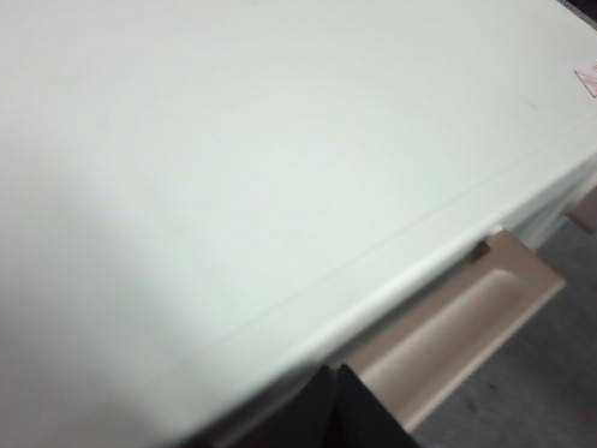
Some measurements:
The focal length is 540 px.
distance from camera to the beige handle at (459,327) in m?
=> 0.148 m
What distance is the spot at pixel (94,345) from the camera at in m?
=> 0.112 m
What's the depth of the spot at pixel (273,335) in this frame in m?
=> 0.120 m
